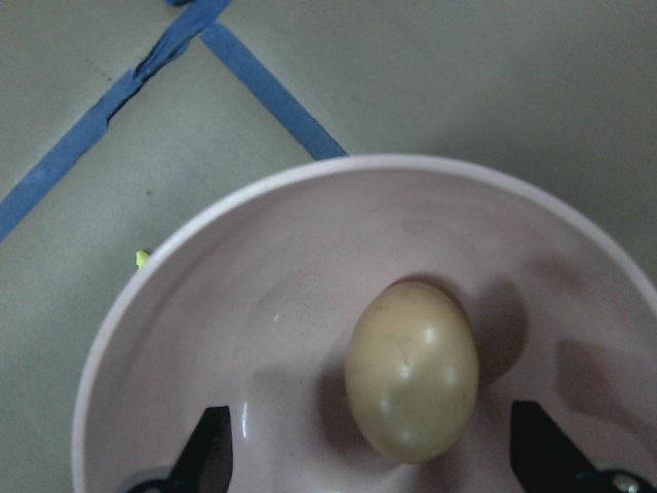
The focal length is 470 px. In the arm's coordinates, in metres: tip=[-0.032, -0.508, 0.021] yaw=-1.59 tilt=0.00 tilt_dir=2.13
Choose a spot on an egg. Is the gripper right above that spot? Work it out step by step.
Egg: at (411, 372)
Where the gripper would land: (368, 418)
Offset right in the image ≈ 0.012 m
Offset up in the image ≈ 0.022 m
Image right, in the arm's axes = (cos(yaw), sin(yaw)) = (cos(-1.59), sin(-1.59)) = (-0.019, -1.000)
Image up, in the arm's axes = (-sin(yaw), cos(yaw)) = (1.000, -0.019)
Move = offset right × image right + offset up × image up = 0.012 × (-0.019, -1.000) + 0.022 × (1.000, -0.019) = (0.022, -0.012) m
Goal = tip + move = (-0.032, -0.508) + (0.022, -0.012) = (-0.010, -0.520) m
Distance to move = √(0.022² + (-0.012)²) = 0.025 m
Lined up (within 0.02 m)? 0.025 ≥ 0.02, so no
